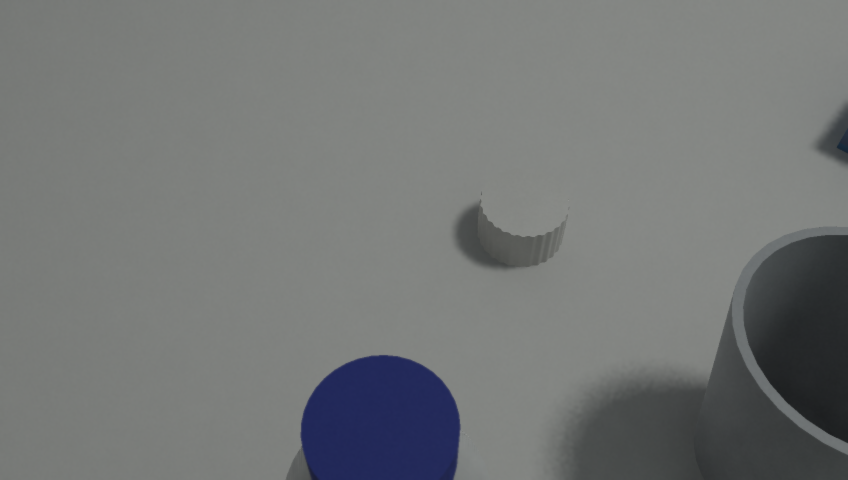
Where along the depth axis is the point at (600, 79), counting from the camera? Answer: Around 15.6 inches
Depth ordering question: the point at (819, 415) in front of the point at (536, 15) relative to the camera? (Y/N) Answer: Y
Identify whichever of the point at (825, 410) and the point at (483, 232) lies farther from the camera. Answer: The point at (483, 232)
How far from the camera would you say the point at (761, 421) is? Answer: Around 8.7 inches
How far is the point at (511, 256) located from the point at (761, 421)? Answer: Around 5.0 inches
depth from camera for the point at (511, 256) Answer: Around 12.9 inches
